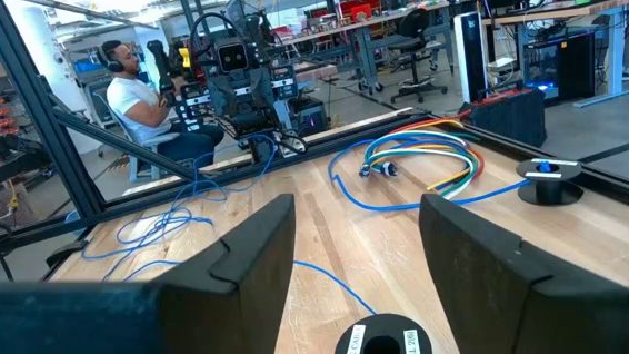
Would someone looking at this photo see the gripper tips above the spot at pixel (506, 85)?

no

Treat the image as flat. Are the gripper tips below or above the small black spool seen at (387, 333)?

above

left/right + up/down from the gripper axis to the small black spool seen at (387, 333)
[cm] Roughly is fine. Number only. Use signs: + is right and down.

3, 16

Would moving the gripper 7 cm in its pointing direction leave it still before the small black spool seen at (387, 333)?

yes

